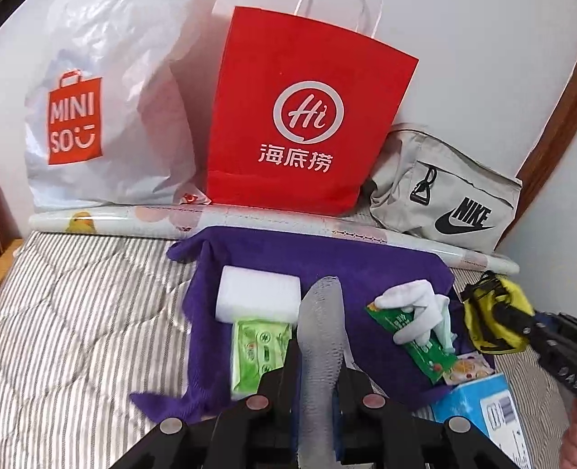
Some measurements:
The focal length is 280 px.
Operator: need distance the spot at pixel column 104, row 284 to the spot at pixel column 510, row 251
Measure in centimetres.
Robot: 87.6 centimetres
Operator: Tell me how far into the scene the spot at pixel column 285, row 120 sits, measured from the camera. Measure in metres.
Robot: 0.322 metres
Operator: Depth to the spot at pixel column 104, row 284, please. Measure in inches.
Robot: 10.2 inches
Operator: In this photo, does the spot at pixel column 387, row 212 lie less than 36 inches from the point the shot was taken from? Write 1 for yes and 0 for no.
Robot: 1
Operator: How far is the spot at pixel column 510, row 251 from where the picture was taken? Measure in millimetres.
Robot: 588 millimetres
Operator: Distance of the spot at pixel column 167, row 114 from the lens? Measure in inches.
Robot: 10.9 inches
